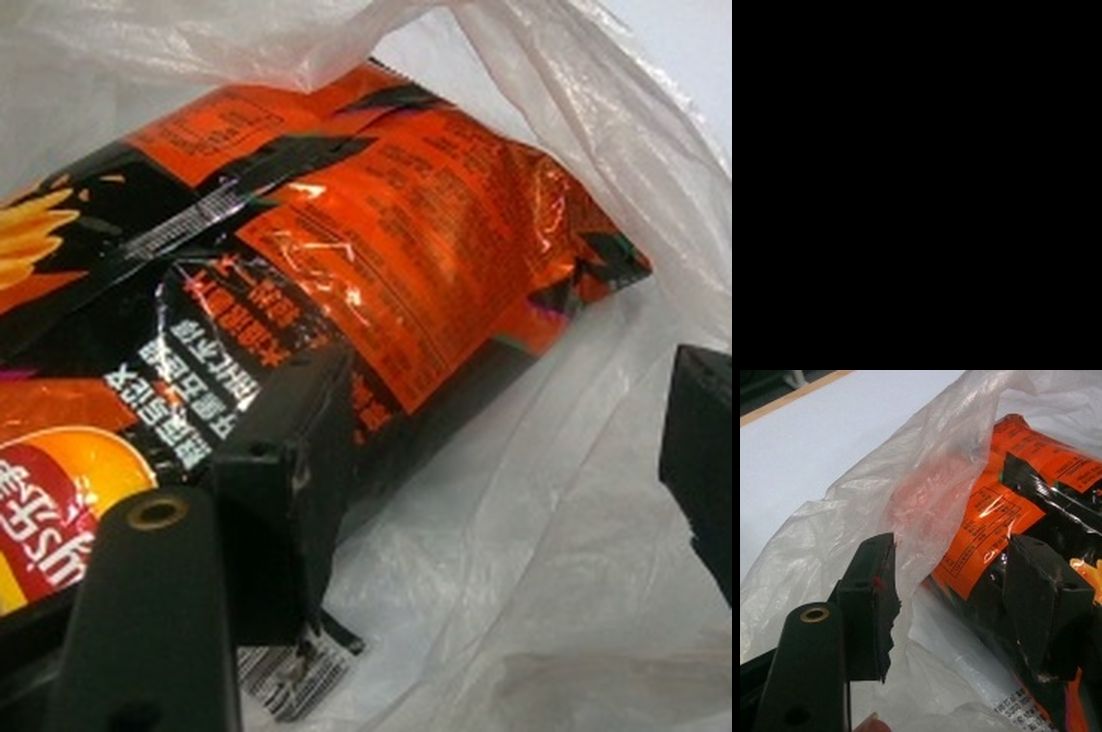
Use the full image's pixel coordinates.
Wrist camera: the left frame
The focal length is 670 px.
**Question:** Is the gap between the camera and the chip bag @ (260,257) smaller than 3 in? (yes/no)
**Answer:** No

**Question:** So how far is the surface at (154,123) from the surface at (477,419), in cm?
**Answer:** Best guess: 13.0 cm.

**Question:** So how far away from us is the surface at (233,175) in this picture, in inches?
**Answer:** Estimated at 7.2 in.

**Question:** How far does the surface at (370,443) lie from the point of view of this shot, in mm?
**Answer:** Maybe 159 mm.

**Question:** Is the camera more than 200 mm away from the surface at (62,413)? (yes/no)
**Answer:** No

